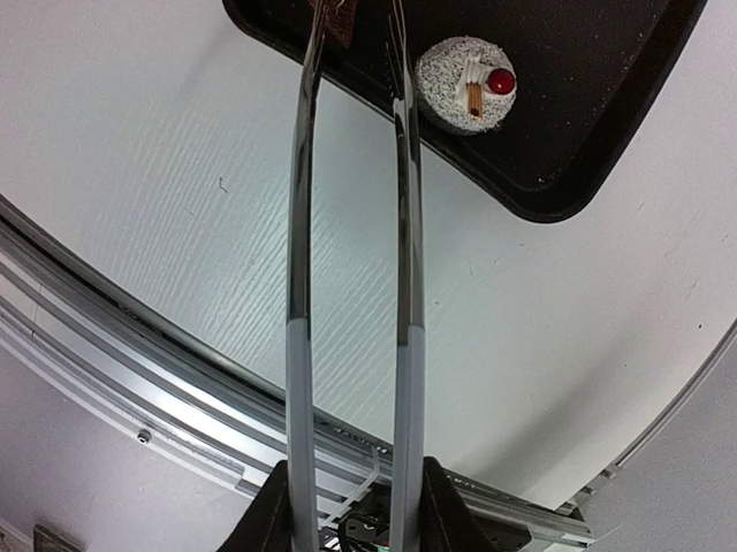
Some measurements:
The distance separating the brown cake at 336,17 and the round white cake at 465,78 is roughly seventy-four millimetres.
Along the camera's viewing axis, the round white cake at 465,78 is one hundred seventy-one millimetres out.
In terms of distance to the camera, between the point at 548,501 and the brown cake at 336,17 the larger belongs to the point at 548,501.
Comparing the point at 691,143 and the point at 35,447, the smaller distance from the camera belongs to the point at 691,143.
